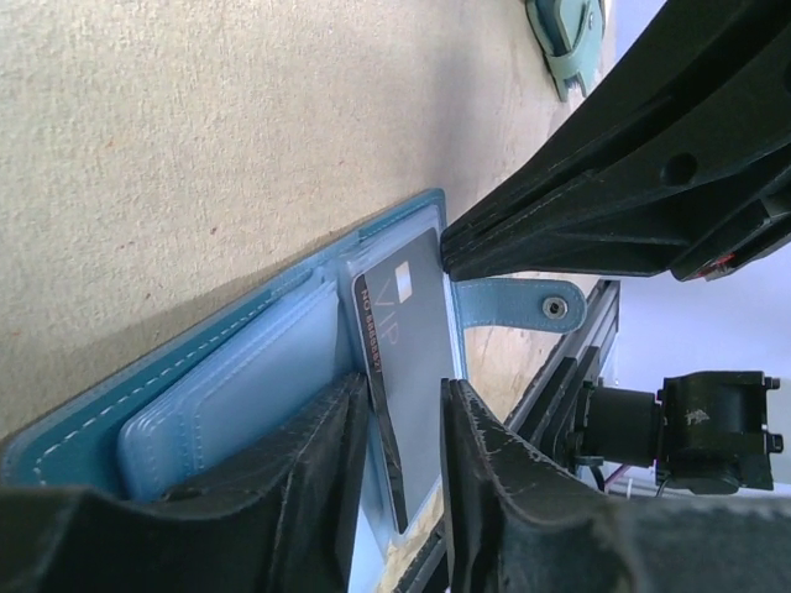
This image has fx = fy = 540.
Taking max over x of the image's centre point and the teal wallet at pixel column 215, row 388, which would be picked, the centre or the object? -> the centre
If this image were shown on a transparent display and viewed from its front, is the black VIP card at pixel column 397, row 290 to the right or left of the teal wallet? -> right
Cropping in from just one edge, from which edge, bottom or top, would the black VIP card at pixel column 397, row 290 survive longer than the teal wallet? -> bottom
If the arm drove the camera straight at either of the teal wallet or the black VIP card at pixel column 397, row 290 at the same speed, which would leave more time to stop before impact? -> the black VIP card
